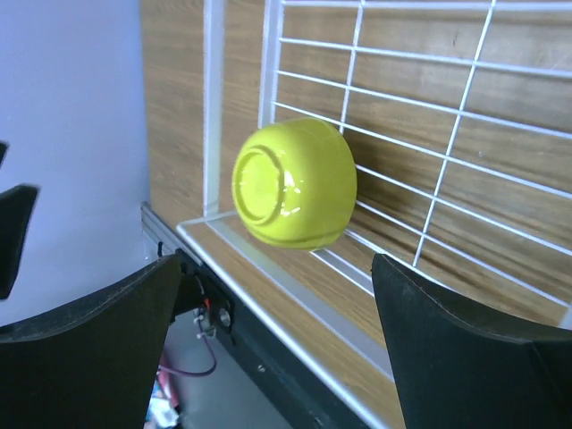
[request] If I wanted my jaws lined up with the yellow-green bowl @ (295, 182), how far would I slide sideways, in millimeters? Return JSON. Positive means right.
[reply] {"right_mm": 12}
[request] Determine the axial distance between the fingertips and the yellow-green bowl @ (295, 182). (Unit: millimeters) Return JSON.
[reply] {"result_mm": 93}
